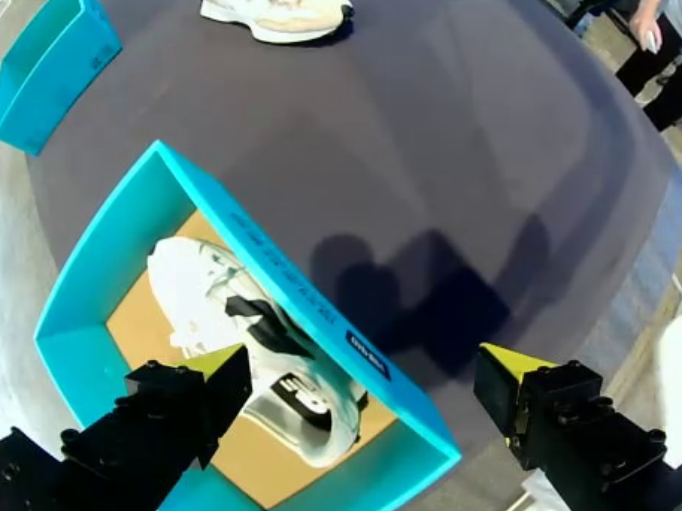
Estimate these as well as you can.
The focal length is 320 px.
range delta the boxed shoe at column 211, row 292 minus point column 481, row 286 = -6.1 centimetres
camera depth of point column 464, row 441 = 33.4 centimetres
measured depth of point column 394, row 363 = 34.6 centimetres
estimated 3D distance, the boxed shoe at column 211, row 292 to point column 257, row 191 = 14.1 centimetres
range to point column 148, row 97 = 39.1 centimetres
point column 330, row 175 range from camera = 36.4 centimetres
